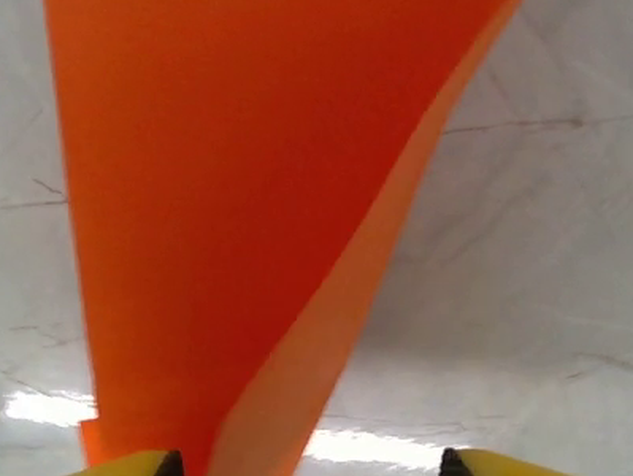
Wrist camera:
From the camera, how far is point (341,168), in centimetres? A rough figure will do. 11 cm
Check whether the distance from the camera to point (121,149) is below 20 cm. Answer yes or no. Yes
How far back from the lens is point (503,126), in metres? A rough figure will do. 0.11 m
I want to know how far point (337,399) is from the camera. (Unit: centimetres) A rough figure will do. 13 cm
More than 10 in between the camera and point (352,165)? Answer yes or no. No
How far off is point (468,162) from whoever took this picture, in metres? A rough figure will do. 0.12 m
